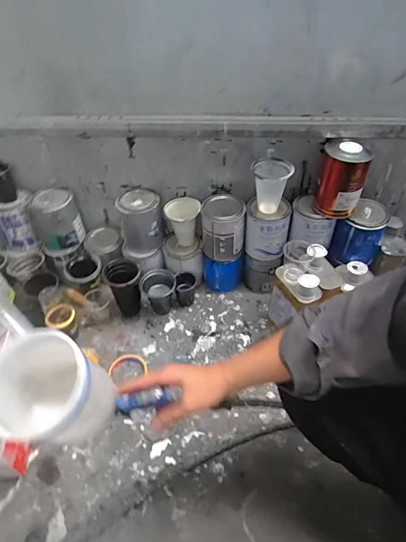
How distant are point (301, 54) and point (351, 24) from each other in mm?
115

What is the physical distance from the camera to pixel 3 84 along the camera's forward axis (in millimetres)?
797

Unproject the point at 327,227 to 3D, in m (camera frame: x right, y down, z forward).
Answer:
(0.293, -0.103, 0.867)

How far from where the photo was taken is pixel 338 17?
1.690ft

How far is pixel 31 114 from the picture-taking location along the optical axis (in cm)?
83.7

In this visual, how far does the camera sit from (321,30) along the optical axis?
21.76 inches

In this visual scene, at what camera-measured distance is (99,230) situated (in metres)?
1.03

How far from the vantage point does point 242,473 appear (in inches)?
28.71

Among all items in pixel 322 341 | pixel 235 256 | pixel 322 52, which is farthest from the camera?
pixel 235 256

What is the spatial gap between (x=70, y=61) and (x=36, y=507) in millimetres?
890

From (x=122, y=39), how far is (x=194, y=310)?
0.65 metres

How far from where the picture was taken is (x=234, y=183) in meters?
0.94

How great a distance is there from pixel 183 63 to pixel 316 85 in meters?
0.28

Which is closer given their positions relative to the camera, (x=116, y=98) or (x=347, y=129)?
(x=347, y=129)

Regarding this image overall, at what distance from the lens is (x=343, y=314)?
1.479 feet

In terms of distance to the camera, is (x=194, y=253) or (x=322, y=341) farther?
(x=194, y=253)

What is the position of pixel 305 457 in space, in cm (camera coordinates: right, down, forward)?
(21.0, 38.0, 75.0)

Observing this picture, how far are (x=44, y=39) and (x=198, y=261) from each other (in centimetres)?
59.6

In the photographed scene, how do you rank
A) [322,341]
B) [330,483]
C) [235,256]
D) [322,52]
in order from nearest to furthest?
1. [322,341]
2. [322,52]
3. [330,483]
4. [235,256]

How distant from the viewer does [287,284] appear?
2.711ft

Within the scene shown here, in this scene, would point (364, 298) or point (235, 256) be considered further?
point (235, 256)

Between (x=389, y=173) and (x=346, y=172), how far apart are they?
156 mm

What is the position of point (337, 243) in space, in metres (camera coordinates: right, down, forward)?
(0.327, -0.067, 0.893)
